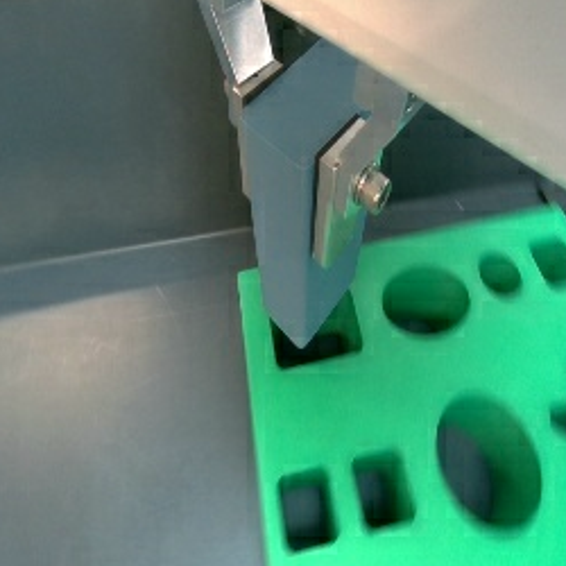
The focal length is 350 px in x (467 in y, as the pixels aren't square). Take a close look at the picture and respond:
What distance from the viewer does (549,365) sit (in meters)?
0.203

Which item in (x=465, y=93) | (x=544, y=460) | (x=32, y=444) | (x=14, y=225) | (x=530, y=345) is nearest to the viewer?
(x=465, y=93)

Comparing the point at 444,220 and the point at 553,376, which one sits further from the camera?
the point at 444,220

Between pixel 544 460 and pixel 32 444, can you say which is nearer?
pixel 544 460

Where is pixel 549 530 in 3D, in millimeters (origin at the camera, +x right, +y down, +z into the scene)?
(128, 89, 171)

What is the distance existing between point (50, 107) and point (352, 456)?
250mm

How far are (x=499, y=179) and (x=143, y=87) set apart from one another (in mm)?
300

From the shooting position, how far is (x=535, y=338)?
0.689 feet

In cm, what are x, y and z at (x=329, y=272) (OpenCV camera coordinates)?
(2.2, -0.4, 16.5)

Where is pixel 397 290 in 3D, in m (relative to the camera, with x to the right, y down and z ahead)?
(0.077, 0.004, 0.239)

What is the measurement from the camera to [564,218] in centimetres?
24.5

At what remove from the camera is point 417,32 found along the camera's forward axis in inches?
2.63

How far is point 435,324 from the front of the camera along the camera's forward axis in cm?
26.0

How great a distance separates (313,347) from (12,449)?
0.682ft

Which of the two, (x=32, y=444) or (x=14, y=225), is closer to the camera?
(x=32, y=444)

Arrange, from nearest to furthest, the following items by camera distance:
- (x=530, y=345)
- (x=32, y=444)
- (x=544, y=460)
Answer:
(x=544, y=460) → (x=530, y=345) → (x=32, y=444)

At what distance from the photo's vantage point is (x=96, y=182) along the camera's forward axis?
26.3 centimetres

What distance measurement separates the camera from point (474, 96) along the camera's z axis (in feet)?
0.217

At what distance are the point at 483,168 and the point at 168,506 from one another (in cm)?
31.6

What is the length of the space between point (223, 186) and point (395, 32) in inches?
8.80

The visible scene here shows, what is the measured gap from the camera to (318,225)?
12.6cm

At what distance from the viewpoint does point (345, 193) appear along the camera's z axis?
0.375ft

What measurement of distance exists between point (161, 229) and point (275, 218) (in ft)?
0.603
